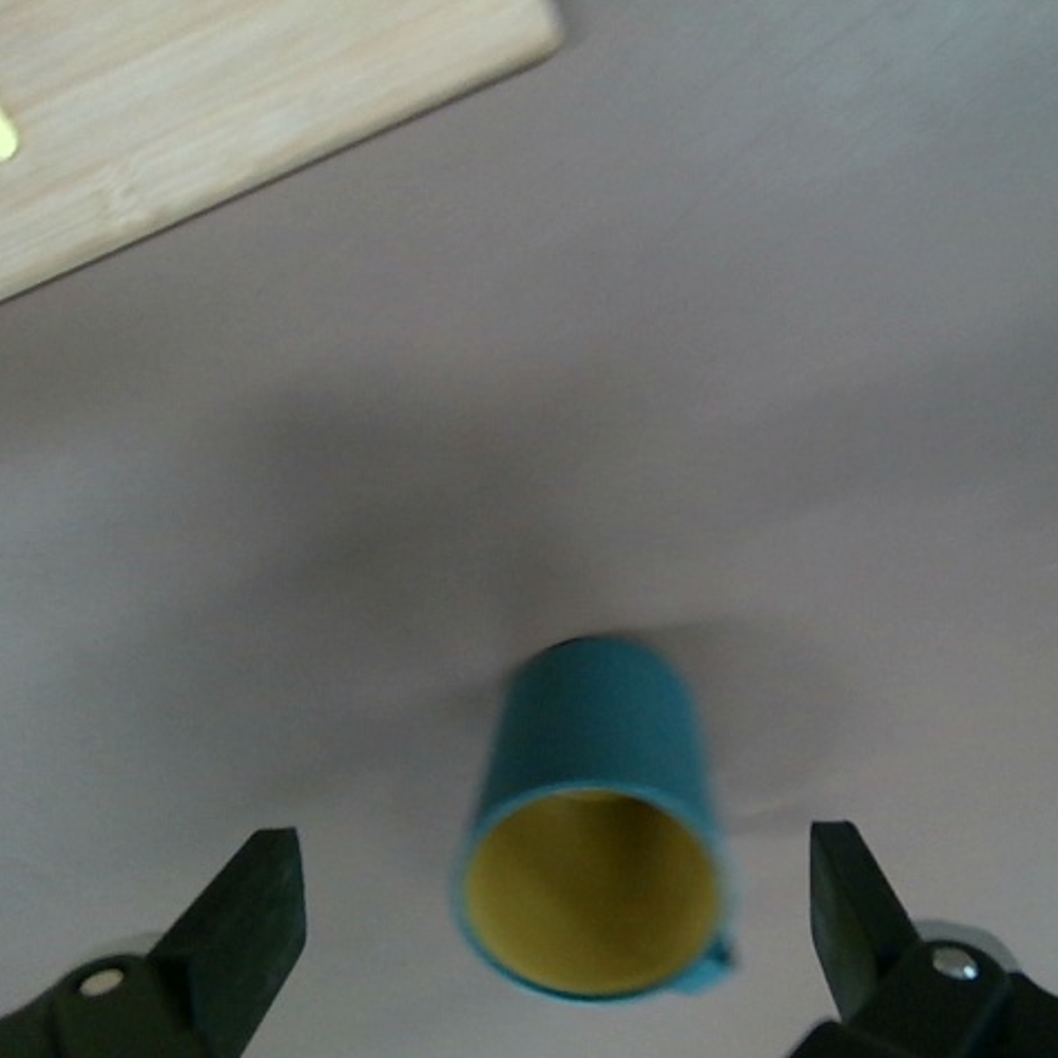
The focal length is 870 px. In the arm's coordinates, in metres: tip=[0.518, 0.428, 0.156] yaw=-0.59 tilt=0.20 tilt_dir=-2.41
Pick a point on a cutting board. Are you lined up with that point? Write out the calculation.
Cutting board: at (155, 103)
Spot straight below the gripper: (600, 562)
Gap right in the picture ≈ -0.125 m
Gap up in the picture ≈ 0.149 m
Picture right, in the arm's axes = (cos(yaw), sin(yaw)) = (cos(-0.59), sin(-0.59)) = (0.831, -0.556)
Picture up, in the arm's axes = (-sin(yaw), cos(yaw)) = (0.556, 0.831)
Move = gap right × picture right + gap up × picture up = -0.125 × (0.831, -0.556) + 0.149 × (0.556, 0.831) = (-0.021, 0.193) m
Goal = tip + move = (0.518, 0.428) + (-0.021, 0.193) = (0.497, 0.621) m
Distance to move = √((-0.021)² + 0.193²) = 0.194 m
Lined up (within 0.02 m)? 0.194 ≥ 0.02, so no
